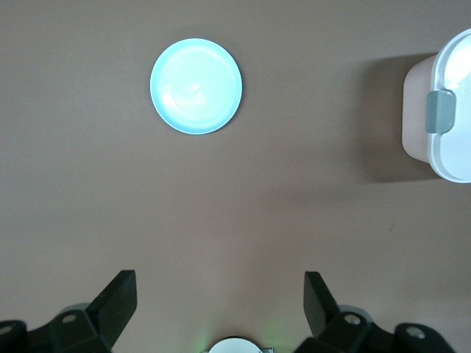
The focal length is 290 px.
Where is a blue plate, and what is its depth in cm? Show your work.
Location: (195, 77)
Opposite edges: (196, 38), (196, 134)
Apparent span = 134 − 38 = 96 px
Real span ≈ 18.6 cm
Depth = focal length × real span ÷ apparent span = 290 × 18.6 ÷ 96 = 56.2 cm
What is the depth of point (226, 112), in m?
0.59
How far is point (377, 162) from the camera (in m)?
0.61
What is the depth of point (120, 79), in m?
0.59
